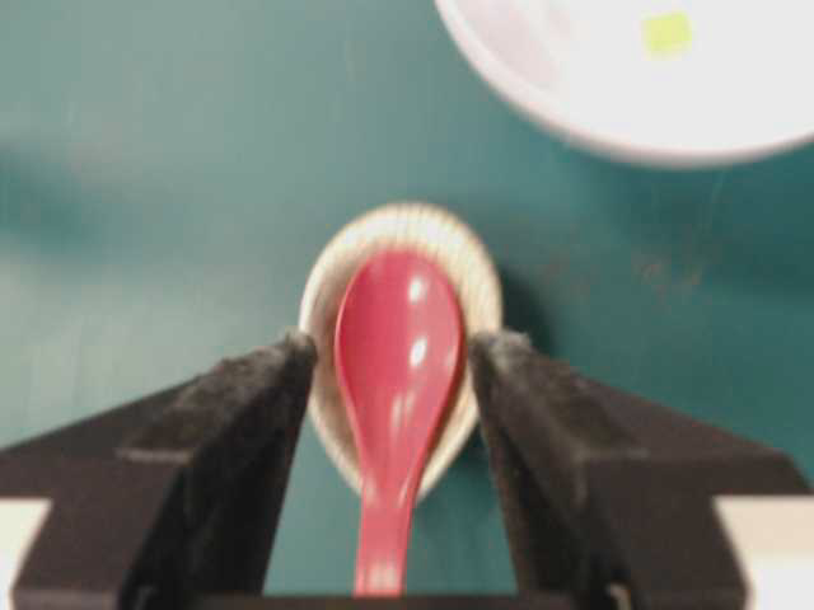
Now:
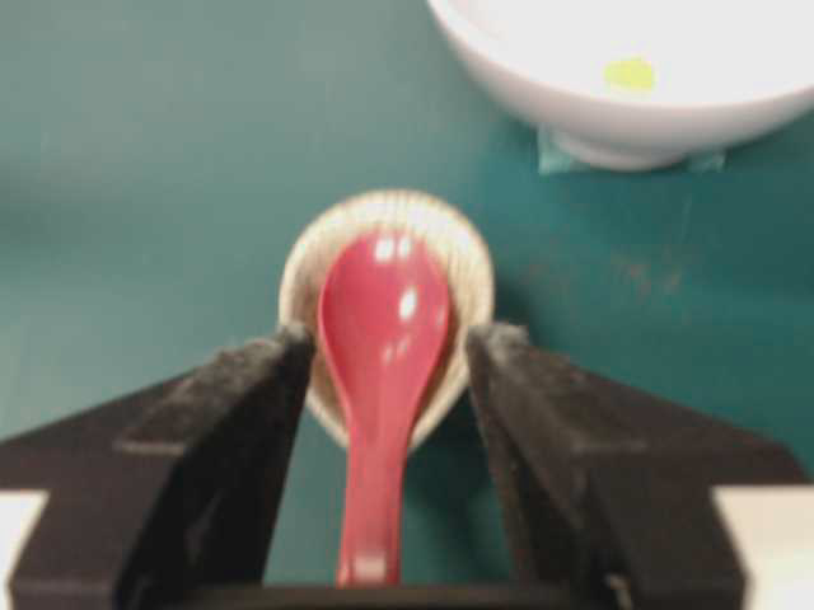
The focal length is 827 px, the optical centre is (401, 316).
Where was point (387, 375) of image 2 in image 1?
[399, 410]
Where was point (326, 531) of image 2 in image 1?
[349, 541]
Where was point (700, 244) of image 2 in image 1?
[722, 240]
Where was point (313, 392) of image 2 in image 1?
[331, 426]
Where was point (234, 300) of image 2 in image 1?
[261, 303]
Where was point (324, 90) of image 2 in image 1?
[344, 52]
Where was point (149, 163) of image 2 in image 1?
[173, 145]
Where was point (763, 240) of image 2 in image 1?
[789, 236]
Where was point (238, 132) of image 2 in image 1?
[258, 107]
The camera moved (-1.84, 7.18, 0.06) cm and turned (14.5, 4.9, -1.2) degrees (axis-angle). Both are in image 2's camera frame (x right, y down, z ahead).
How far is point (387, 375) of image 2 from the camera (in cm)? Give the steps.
In image 1: (399, 410)
Lens distortion: small
Without the rotation = (399, 410) rotated by (-14.5, -4.9, 1.2) degrees = (321, 633)
Shift in y = 633 − 375 = 258 px
Pixels from centre = 633 − 316 = 317 px
Depth = (focal length × move down − pixels from centre × move ahead) / shift = (827 × 7.18 − 317 × 0.06) / 258 = (5937.86 − 19.02) / 258 = 5918.84 / 258 = 22.9 cm
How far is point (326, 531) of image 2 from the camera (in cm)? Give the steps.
In image 1: (349, 541)
Lens distortion: small
Without the rotation = (349, 541) rotated by (-14.5, -4.9, 1.2) degrees = (259, 790)
Shift in y = 790 − 531 = 259 px
Pixels from centre = 790 − 316 = 474 px
Depth = (focal length × move down − pixels from centre × move ahead) / shift = (827 × 7.18 − 474 × 0.06) / 259 = (5937.86 − 28.44) / 259 = 5909.42 / 259 = 22.8 cm
